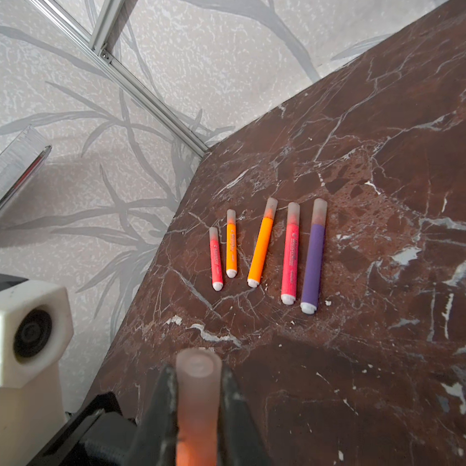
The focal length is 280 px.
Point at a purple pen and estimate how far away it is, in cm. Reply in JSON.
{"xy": [310, 289], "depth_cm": 28.8}
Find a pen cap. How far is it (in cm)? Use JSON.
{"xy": [319, 209], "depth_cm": 34.1}
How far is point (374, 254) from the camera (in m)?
0.269
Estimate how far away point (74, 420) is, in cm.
14.8
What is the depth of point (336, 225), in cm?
32.2
